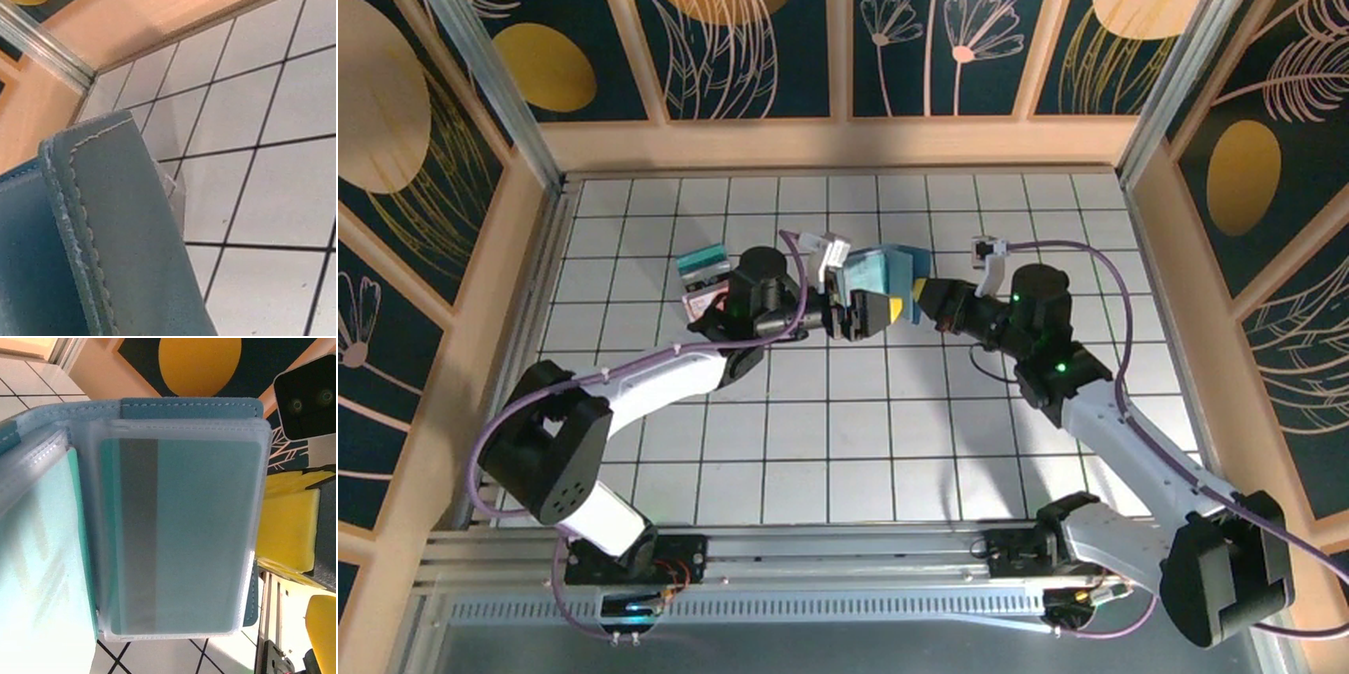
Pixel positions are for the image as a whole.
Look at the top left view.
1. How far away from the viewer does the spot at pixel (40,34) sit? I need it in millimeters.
Maybe 859 millimeters.
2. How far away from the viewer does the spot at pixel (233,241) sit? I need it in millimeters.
Maybe 433 millimeters.
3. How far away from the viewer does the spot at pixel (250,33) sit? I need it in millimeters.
Maybe 589 millimeters.
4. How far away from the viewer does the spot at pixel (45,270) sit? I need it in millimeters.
Maybe 102 millimeters.
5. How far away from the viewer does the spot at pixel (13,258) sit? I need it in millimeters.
Maybe 100 millimeters.
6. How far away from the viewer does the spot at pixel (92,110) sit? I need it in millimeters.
Maybe 802 millimeters.
